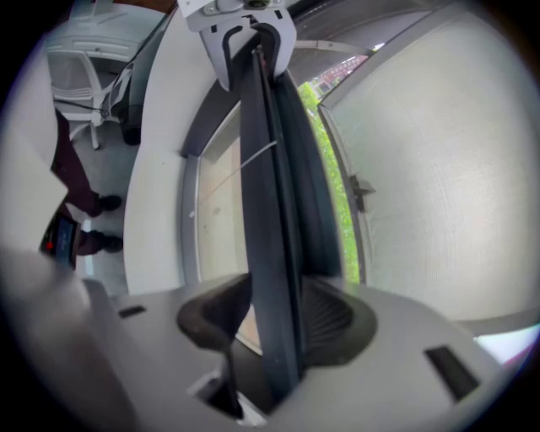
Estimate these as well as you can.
the depth at pixel (337, 152)?
366 mm.

the depth at pixel (378, 239)?
293 mm.

the depth at pixel (181, 262)?
563 mm.

